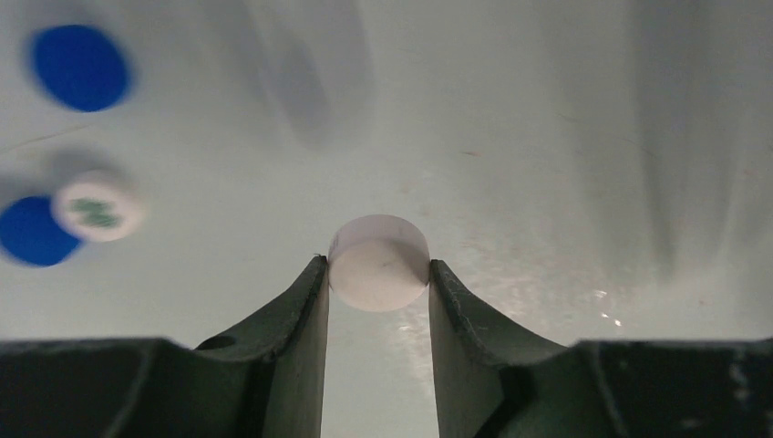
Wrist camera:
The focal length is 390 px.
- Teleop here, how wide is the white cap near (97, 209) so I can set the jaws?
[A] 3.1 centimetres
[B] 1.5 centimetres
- [A] 3.1 centimetres
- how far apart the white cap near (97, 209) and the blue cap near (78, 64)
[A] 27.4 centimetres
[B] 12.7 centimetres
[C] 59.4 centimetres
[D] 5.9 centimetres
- [D] 5.9 centimetres
